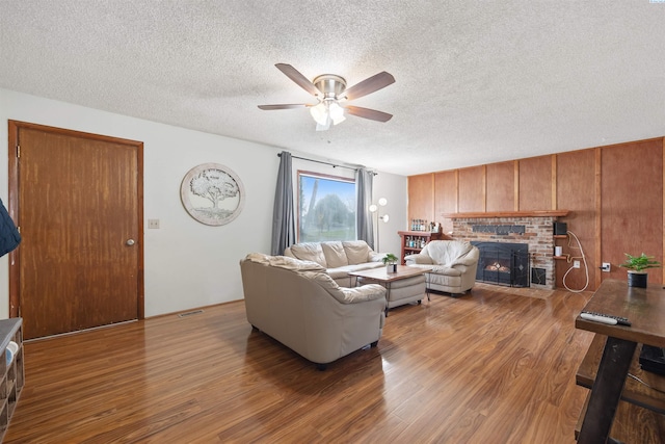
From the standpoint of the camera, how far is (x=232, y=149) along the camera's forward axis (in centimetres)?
420

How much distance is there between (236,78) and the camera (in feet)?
8.09

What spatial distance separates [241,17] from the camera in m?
1.74

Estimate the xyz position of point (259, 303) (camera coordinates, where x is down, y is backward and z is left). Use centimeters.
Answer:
(84, -287, 76)

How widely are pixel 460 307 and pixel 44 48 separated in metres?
5.08

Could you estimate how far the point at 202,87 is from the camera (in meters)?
2.64

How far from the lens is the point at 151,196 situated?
138 inches

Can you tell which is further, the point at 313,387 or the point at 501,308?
the point at 501,308

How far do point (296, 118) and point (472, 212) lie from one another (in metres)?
4.52

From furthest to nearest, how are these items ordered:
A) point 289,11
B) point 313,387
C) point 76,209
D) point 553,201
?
point 553,201 > point 76,209 > point 313,387 > point 289,11

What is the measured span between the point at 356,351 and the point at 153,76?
10.2 feet

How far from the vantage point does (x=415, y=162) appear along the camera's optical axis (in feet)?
19.1

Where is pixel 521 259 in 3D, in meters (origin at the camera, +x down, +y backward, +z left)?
(0.71, -5.28, -3.60)

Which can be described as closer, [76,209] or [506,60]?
[506,60]

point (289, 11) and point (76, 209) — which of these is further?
point (76, 209)

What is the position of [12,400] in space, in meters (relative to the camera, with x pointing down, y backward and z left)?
(1.15, -1.77, 2.05)

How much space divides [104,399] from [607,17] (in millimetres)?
4124

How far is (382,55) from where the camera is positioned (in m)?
2.10

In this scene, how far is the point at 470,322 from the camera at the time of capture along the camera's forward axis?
131 inches

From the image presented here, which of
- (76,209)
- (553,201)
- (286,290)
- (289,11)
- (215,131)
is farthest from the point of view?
(553,201)

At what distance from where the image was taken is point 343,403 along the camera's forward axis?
1847mm

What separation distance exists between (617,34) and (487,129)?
1.92 m

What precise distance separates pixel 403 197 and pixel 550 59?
5.30 metres
